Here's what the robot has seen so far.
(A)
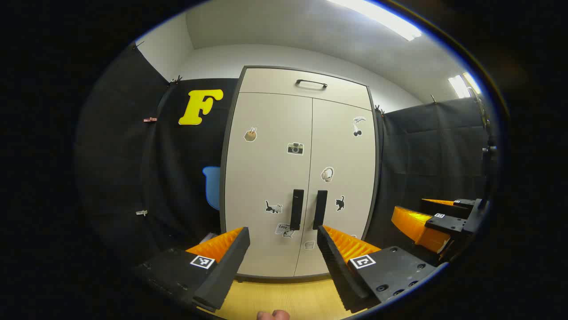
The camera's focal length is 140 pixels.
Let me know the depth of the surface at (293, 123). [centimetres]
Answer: ~44 centimetres
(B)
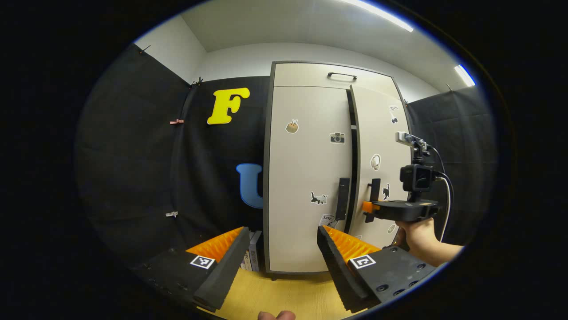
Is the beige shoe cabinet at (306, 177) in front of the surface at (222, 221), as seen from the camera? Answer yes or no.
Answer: yes
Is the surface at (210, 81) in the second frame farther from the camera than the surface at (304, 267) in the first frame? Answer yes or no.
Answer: yes
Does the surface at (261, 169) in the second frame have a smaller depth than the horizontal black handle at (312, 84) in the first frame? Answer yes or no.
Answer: no
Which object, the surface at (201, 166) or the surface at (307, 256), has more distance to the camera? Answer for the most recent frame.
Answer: the surface at (201, 166)
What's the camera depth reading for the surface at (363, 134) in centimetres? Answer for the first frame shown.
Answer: ~48 centimetres
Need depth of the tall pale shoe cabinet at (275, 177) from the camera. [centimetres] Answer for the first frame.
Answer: ~42 centimetres
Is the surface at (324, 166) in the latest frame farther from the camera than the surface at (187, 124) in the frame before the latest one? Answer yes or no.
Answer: no
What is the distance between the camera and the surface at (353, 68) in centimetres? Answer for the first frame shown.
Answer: ~131 centimetres
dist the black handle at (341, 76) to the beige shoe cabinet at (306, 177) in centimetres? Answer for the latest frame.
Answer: ~45 centimetres
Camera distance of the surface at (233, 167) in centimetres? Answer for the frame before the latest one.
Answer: ~40 centimetres
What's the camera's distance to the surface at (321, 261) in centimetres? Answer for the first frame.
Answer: ~44 centimetres
